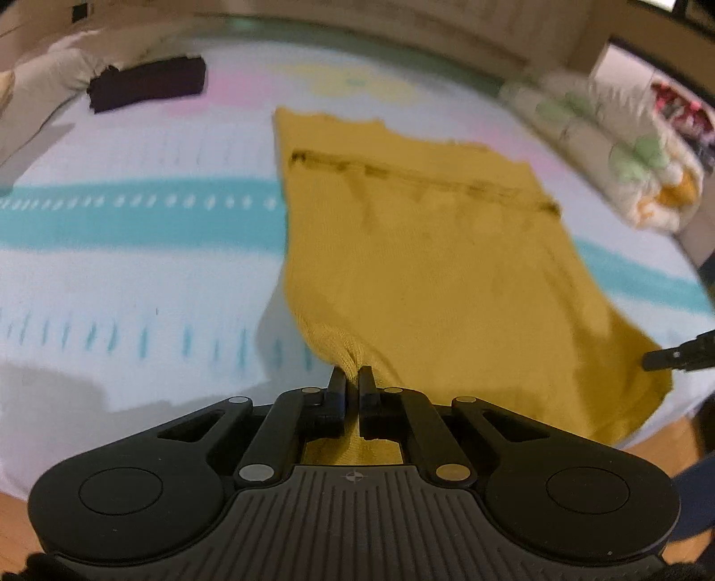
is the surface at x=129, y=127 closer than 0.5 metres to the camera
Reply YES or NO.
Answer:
YES
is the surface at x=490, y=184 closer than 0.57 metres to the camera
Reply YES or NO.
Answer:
YES
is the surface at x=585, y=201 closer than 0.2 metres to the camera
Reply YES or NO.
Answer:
NO
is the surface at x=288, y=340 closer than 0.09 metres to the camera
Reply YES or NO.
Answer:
NO
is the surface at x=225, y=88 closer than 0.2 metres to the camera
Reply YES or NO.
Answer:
NO
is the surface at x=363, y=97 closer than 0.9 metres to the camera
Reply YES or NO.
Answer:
YES
